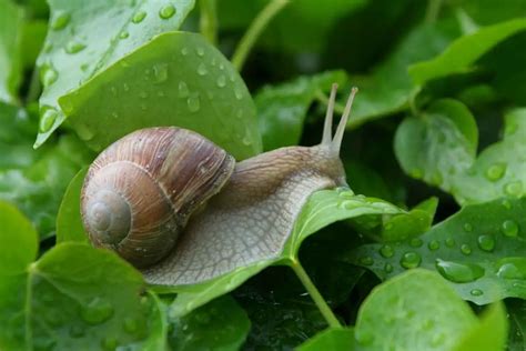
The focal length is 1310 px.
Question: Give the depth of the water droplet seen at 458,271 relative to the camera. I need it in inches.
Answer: Roughly 12.1 in

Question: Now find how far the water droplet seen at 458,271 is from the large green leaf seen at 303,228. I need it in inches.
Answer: Roughly 1.5 in

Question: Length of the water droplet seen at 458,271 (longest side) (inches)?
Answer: Roughly 0.4 in

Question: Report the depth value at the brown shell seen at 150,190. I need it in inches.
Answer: Roughly 12.8 in

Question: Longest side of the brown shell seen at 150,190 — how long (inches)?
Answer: Roughly 1.5 in

